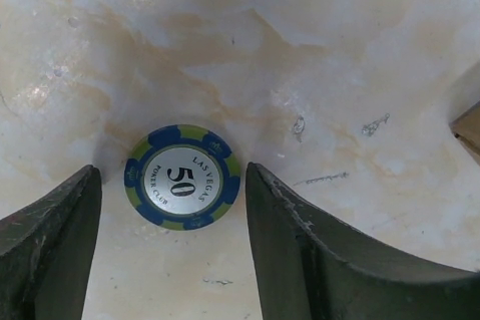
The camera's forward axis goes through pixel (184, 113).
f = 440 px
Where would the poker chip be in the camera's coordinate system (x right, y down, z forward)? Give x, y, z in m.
[-0.001, 0.018, 0.147]
